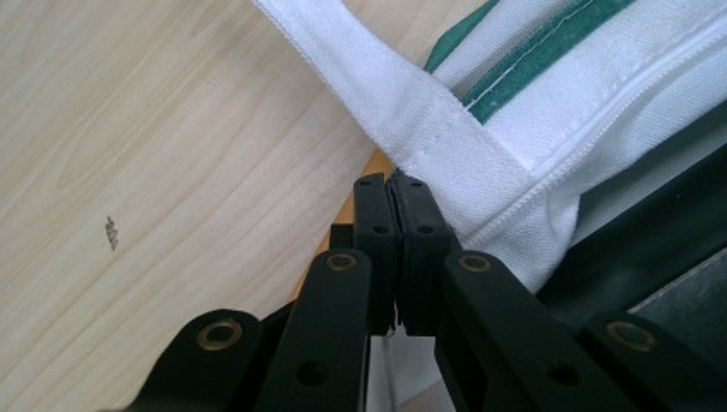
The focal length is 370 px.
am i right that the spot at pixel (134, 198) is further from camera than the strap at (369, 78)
Yes
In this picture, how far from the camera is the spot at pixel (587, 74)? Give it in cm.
9.8 centimeters
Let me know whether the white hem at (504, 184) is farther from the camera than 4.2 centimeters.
Yes
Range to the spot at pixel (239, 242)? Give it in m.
0.162 meters
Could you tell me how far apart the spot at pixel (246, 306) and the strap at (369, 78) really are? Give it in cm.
10.6 centimeters
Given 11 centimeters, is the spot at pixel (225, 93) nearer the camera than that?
No
